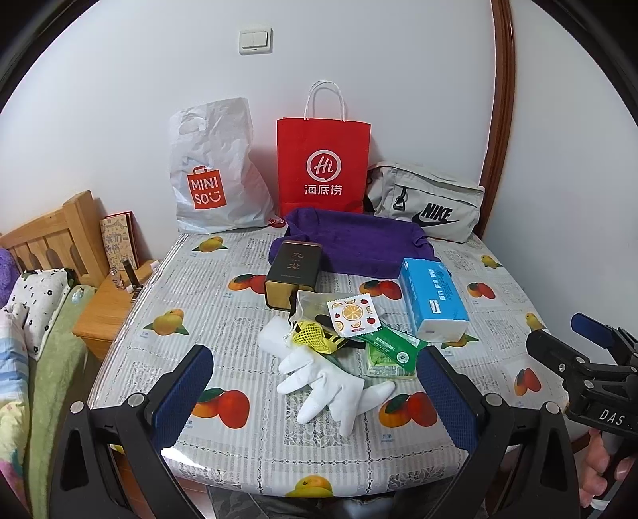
<question>What's the distance from my viewpoint to the surface at (x=362, y=364)?
1: 56.6 centimetres
2: 32.8 centimetres</question>
<answer>2</answer>
<question>What's the distance from my viewpoint to the surface at (x=290, y=225)?
1: 80.8 centimetres
2: 120.4 centimetres
3: 36.4 centimetres
4: 54.3 centimetres</question>
<answer>4</answer>
<question>What's the distance from my viewpoint to the surface at (x=399, y=188)?
1: 35.5 centimetres
2: 58.8 centimetres</question>
<answer>2</answer>
